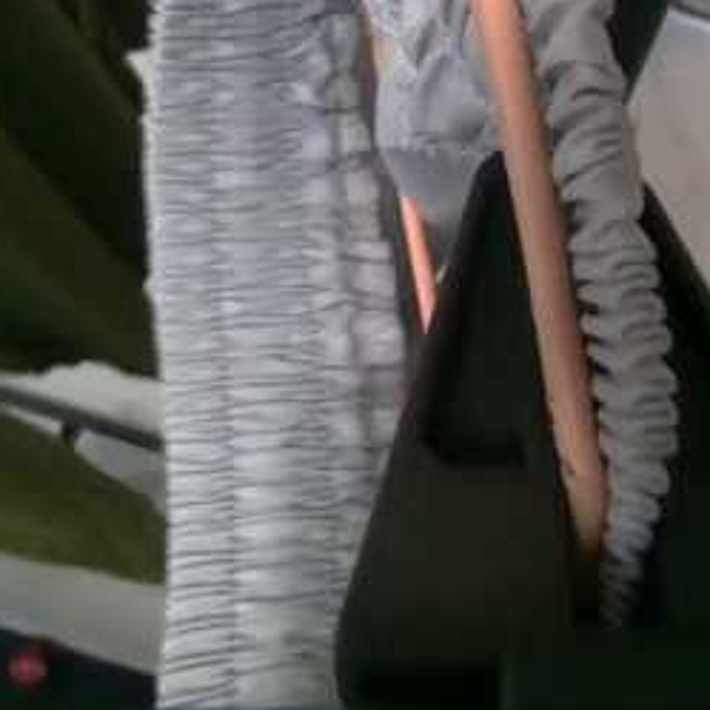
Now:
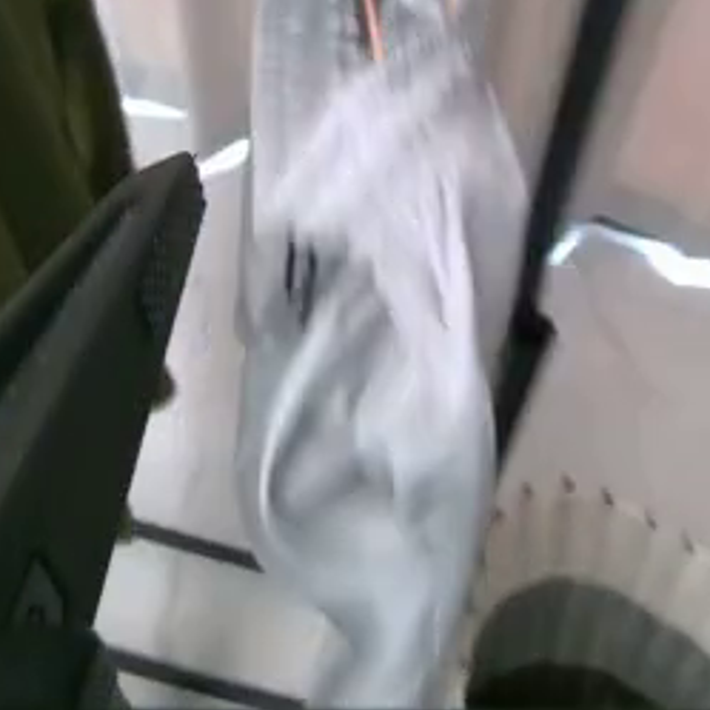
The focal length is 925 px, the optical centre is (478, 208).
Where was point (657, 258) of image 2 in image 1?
out of view
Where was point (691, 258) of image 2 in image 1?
out of view
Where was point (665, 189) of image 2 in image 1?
out of view
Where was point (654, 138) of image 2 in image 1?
out of view
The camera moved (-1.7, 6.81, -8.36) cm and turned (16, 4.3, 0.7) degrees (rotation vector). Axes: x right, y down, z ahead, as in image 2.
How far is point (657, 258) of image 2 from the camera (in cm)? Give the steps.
Same point in image 1: out of view, so can't triangulate
Depth by eye ~ 153.1 cm
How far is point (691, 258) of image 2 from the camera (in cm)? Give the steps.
Same point in image 1: out of view, so can't triangulate
Depth by eye ~ 154.4 cm
